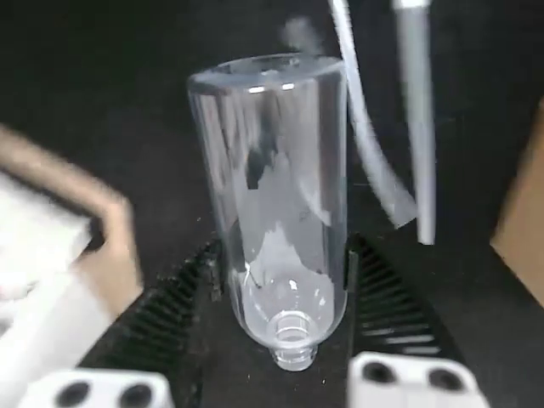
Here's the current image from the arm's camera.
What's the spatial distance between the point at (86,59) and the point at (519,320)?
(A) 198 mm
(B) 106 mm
A
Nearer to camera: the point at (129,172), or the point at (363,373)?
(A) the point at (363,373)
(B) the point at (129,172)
A
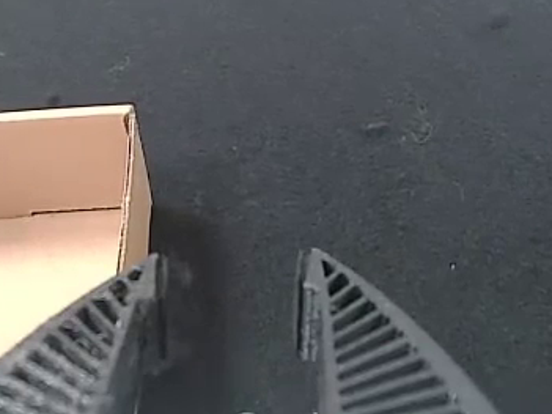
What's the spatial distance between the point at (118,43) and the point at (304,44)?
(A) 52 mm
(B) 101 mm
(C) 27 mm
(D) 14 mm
B
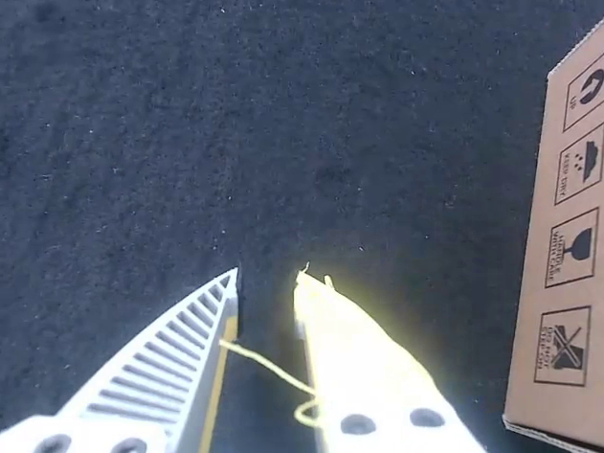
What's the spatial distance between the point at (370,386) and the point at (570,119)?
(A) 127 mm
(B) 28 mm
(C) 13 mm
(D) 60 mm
A
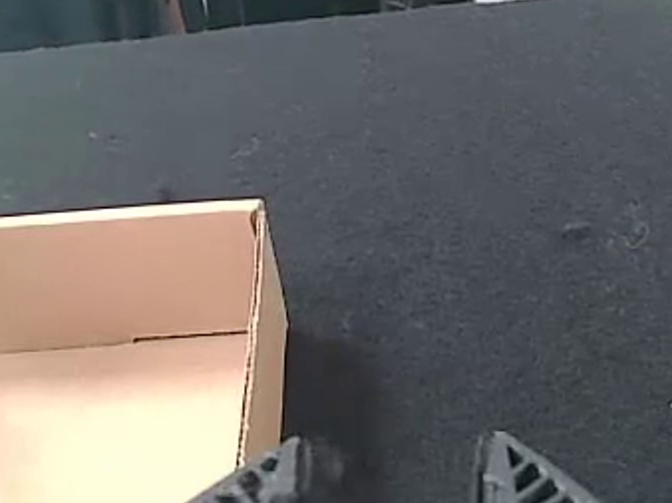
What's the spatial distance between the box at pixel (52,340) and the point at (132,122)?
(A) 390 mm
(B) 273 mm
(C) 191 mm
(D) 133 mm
D
